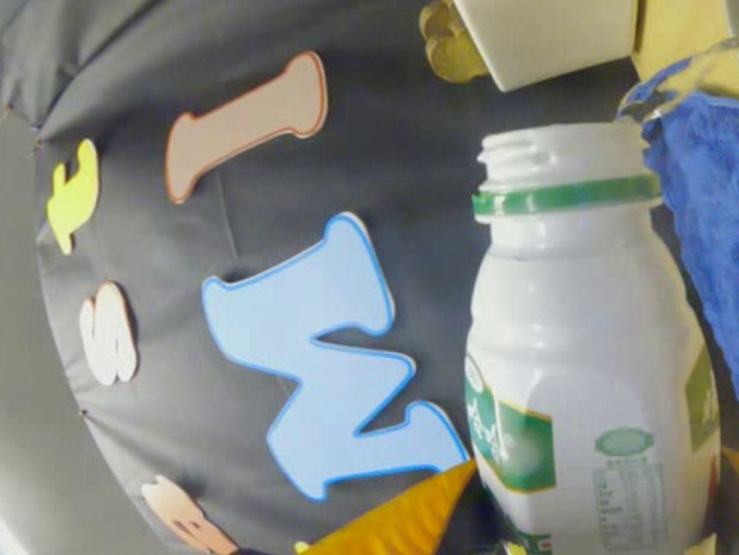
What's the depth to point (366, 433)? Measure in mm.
627 mm
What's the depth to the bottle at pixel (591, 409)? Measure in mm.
79 mm
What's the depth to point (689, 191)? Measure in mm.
355 mm
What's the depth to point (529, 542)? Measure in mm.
92 mm
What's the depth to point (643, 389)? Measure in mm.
76 mm
